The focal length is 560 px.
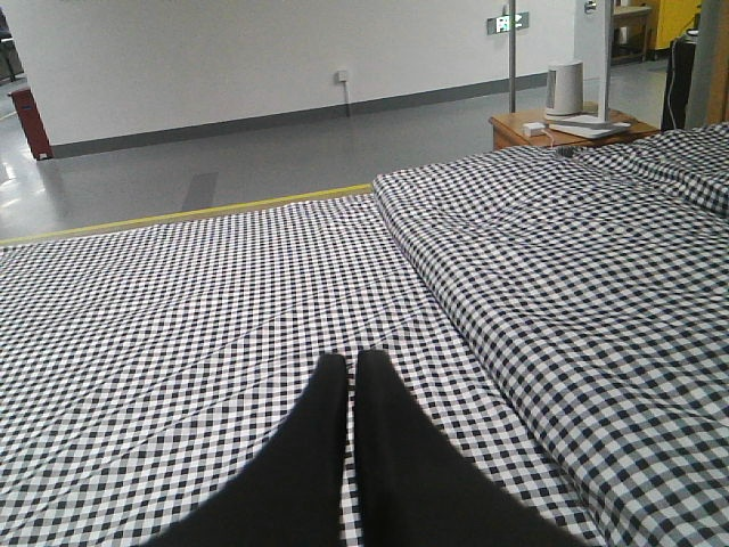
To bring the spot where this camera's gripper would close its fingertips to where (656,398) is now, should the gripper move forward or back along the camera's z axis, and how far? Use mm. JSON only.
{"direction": "forward", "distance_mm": 495}

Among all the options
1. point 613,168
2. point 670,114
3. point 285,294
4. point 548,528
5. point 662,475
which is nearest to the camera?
point 548,528

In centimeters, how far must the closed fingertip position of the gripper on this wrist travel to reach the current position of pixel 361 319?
85.9

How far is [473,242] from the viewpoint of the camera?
1045mm

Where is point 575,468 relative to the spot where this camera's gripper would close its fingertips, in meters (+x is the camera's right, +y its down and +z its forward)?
(0.234, 0.199, 0.474)

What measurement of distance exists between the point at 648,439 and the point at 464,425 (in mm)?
223

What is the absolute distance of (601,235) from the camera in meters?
0.97

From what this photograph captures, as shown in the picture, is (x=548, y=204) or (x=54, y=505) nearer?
(x=54, y=505)

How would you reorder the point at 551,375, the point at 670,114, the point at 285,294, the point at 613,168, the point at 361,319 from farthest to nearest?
1. the point at 670,114
2. the point at 613,168
3. the point at 285,294
4. the point at 361,319
5. the point at 551,375

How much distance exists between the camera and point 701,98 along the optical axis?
1.79m

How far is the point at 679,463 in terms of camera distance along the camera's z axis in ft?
1.75

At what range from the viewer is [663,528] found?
1.623 ft

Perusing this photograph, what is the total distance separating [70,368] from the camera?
948 millimetres

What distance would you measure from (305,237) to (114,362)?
1.712 feet

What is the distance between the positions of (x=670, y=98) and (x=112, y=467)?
2.33 meters

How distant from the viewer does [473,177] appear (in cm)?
134.0

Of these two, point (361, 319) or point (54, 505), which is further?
point (361, 319)

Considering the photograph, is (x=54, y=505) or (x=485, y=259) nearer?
(x=54, y=505)

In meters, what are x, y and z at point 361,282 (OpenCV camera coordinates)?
(0.019, 0.063, 1.097)

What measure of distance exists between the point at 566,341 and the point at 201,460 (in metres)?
0.49

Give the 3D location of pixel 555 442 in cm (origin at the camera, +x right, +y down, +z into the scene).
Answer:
(22.6, 21.4, 63.1)

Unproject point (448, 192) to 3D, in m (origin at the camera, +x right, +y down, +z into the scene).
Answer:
(0.223, -0.135, 1.306)

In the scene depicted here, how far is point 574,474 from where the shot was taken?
0.60 m

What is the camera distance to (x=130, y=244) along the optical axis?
1.43 m

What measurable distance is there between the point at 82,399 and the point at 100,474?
0.600 ft

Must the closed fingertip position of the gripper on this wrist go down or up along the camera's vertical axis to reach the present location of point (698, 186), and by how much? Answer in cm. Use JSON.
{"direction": "up", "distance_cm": 16.0}

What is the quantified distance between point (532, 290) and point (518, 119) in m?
1.33
